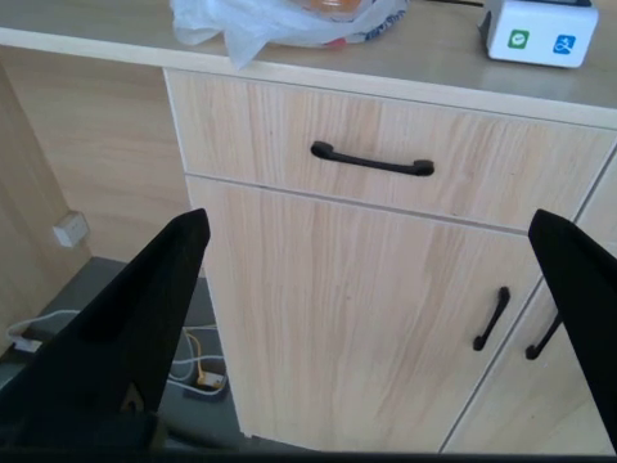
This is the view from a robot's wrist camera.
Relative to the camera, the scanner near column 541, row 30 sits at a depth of 0.42 m.
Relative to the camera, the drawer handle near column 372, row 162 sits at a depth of 0.45 m.
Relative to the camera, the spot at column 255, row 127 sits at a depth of 0.48 m.
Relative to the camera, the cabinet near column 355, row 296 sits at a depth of 0.62 m.
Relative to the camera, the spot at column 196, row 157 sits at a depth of 0.53 m.
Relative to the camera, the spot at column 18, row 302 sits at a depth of 1.35 m.
